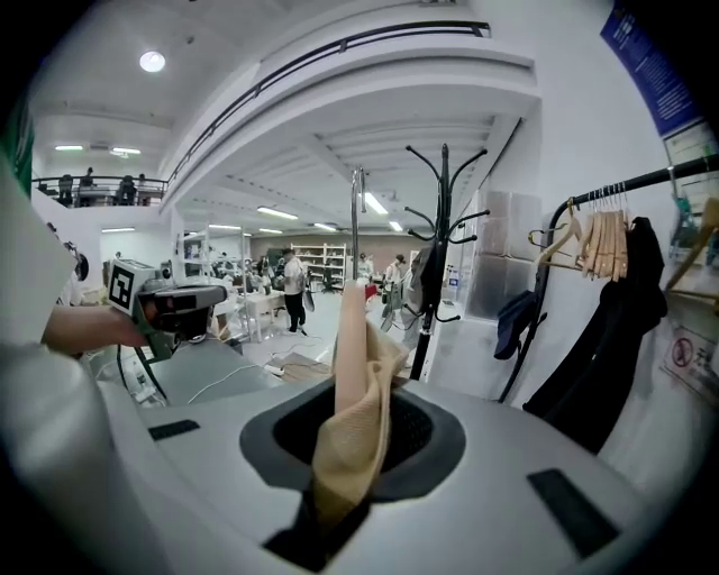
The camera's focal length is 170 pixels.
1. Is there a coat rack in view?
yep
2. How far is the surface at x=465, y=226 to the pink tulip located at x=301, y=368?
The camera can't see the pink tulip from here.
